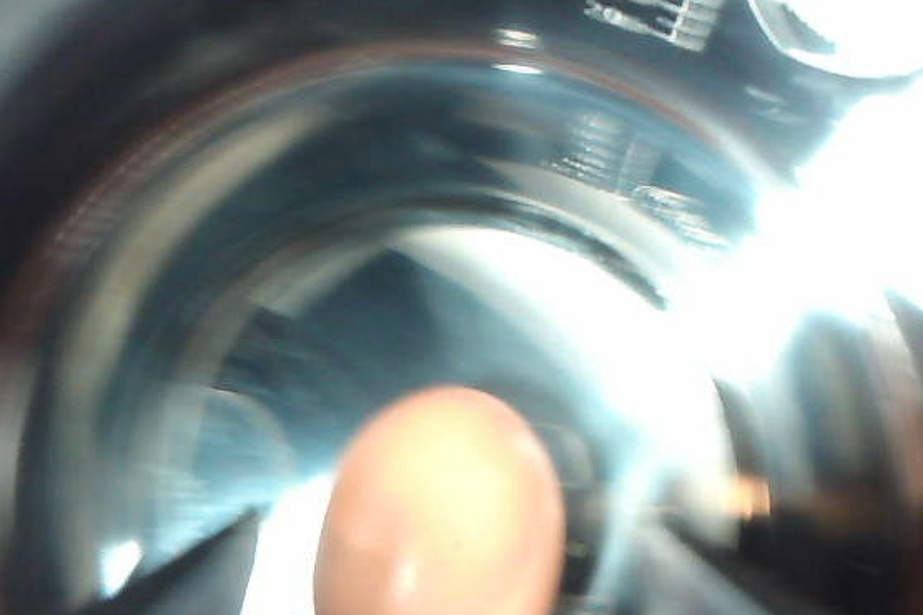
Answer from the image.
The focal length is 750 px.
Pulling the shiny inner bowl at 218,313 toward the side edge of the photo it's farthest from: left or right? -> right
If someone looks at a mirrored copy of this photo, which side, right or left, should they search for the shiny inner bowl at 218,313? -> right
